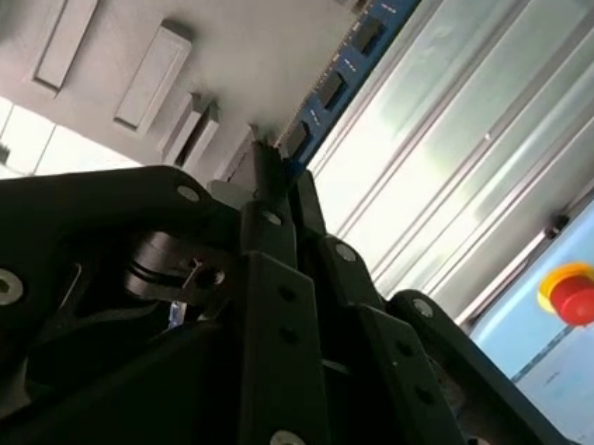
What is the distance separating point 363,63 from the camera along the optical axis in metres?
0.156

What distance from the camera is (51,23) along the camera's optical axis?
244 millimetres

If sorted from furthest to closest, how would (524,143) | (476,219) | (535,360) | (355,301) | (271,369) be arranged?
(535,360) → (476,219) → (524,143) → (355,301) → (271,369)

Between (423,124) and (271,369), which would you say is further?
(423,124)

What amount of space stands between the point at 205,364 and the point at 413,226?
0.289 meters

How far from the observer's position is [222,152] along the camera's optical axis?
0.997ft

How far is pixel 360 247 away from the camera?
0.359 metres

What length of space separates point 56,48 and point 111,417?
0.769 feet

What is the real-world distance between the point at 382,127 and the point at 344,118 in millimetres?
23

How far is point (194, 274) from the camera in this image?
0.113 meters

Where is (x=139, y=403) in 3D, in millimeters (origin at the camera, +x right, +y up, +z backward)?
(-20, -23, -70)

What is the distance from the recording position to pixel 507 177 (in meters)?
0.349

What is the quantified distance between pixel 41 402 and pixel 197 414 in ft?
0.065

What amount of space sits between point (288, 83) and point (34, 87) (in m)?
0.128

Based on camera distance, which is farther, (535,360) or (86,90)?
(535,360)

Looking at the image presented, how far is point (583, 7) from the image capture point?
0.995 feet

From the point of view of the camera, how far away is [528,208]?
0.363 m

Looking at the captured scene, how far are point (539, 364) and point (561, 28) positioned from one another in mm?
216

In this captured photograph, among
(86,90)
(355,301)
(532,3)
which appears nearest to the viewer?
(355,301)

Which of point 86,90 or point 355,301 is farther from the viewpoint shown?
point 86,90

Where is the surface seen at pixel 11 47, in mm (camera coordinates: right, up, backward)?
(-139, 86, -258)

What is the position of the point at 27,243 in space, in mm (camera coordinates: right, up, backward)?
(-40, -3, -79)

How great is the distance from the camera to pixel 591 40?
12.33 inches
